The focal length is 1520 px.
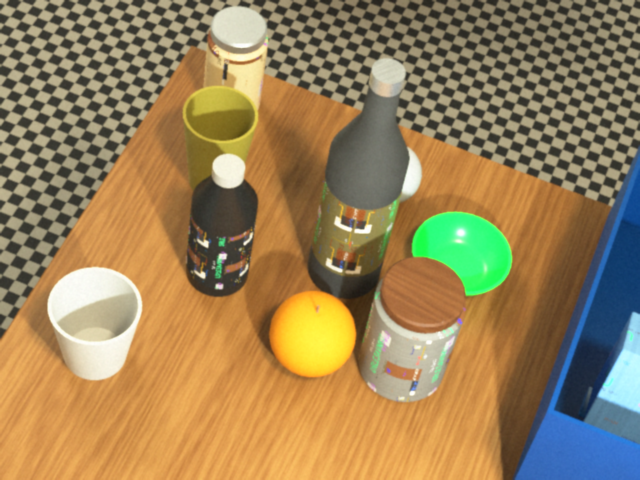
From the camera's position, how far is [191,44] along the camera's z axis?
9.587 ft

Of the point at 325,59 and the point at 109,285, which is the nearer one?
the point at 109,285

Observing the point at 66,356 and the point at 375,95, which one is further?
the point at 66,356

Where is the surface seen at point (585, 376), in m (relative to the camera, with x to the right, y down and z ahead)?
(0.266, 0.137, 1.526)

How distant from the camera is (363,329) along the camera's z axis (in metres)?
1.53

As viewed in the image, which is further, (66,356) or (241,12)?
(241,12)

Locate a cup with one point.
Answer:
(94,319)

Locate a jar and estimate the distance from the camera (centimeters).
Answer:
(412,328), 138.4 centimeters

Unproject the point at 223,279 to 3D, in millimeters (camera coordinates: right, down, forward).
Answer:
(-96, 39, 1509)

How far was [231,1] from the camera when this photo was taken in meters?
3.00

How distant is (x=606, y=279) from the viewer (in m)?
1.60

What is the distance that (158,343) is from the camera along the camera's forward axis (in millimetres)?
1493

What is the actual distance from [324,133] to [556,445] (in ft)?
1.64

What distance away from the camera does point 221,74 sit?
1.61 meters

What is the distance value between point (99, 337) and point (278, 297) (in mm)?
186

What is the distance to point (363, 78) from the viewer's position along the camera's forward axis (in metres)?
2.92

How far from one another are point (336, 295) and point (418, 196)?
16.6cm

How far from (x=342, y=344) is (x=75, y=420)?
26.1 cm

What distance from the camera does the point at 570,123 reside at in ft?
9.57
